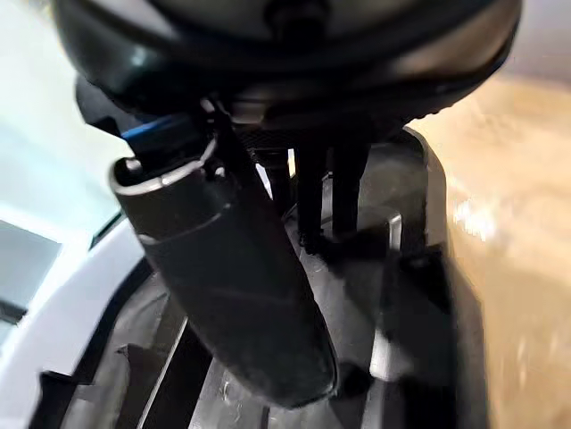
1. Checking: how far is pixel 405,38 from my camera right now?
The z-distance from the camera to pixel 405,38 is 4 centimetres.
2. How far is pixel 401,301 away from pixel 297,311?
A string stretched from pixel 401,301 to pixel 297,311 would measure 5 centimetres.
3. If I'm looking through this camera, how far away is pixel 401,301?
Seen from the camera, pixel 401,301 lies at a depth of 10 centimetres.
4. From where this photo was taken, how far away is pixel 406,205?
Looking through the camera, pixel 406,205 is about 13 centimetres away.
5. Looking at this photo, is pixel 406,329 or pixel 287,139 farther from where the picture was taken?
Checking pixel 406,329 against pixel 287,139, the farther from the camera turns out to be pixel 406,329.
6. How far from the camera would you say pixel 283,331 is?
The distance from the camera to pixel 283,331 is 7 centimetres.
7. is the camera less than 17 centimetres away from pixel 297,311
Yes.
